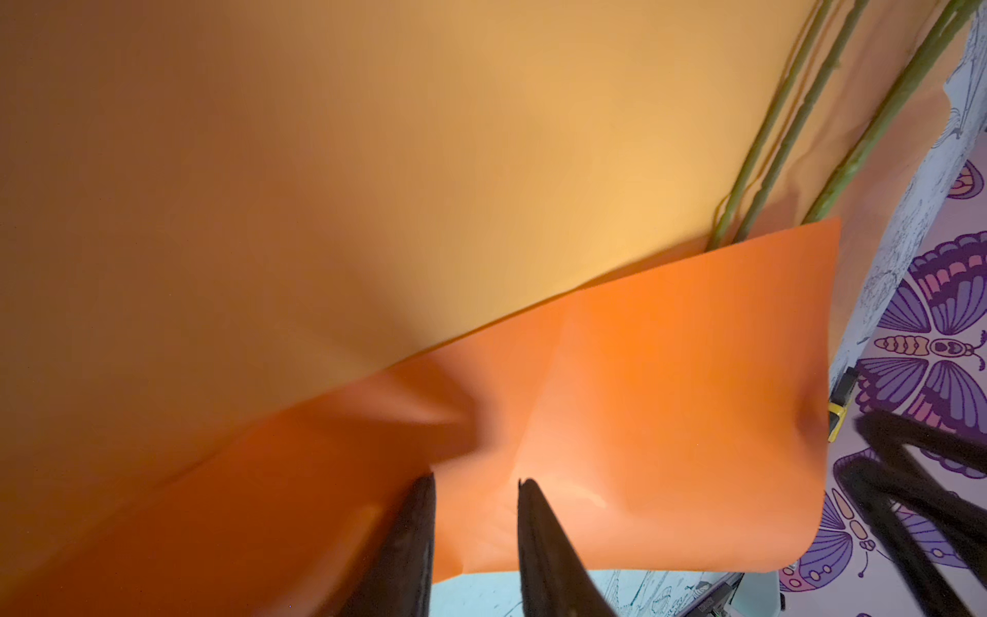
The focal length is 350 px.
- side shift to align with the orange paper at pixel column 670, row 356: 7.6 centimeters right
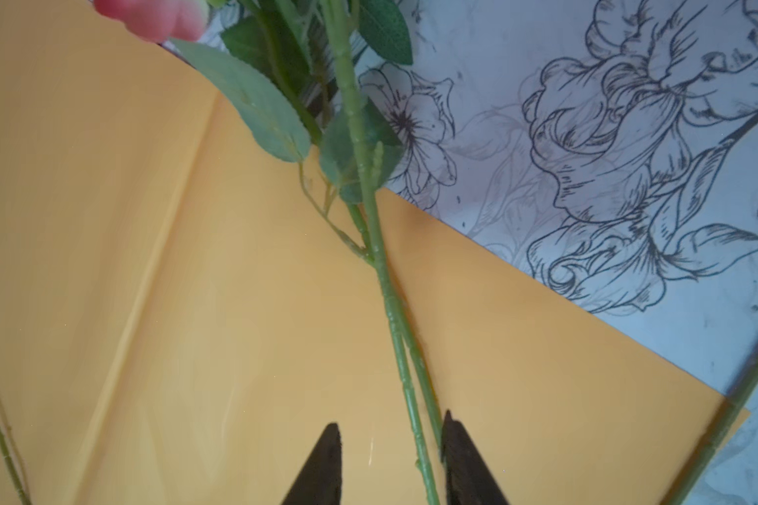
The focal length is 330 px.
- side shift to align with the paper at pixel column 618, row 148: 9.1 centimeters right
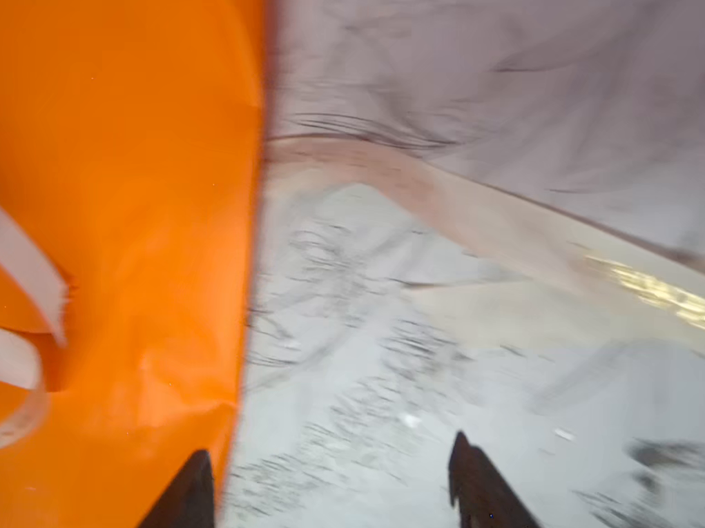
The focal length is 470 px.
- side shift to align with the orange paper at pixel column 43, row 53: 12.3 centimeters left
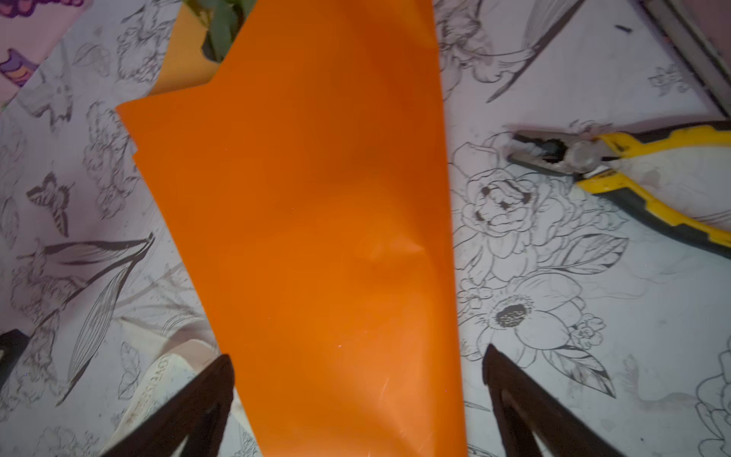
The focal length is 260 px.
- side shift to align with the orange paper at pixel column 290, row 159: 5.8 centimeters left
